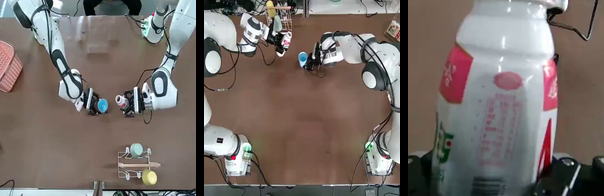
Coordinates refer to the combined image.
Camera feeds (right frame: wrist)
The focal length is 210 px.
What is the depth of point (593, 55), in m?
0.504
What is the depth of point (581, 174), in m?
0.100
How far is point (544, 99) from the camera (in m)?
0.090
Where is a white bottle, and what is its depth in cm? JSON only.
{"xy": [499, 77], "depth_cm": 8.5}
